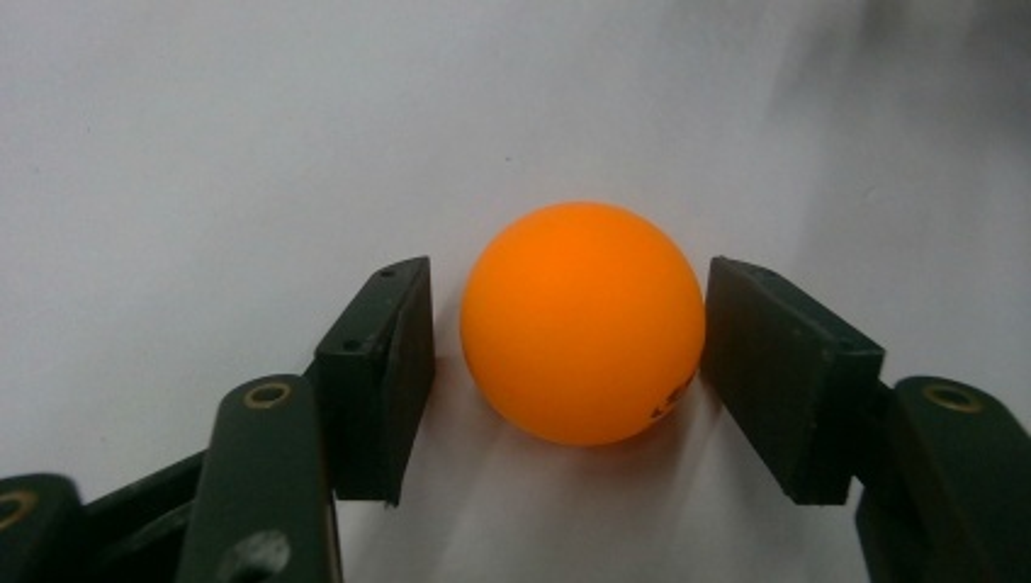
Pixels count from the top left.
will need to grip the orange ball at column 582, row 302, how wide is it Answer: About 3.7 centimetres.
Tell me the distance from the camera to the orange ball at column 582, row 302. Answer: About 7.2 centimetres.
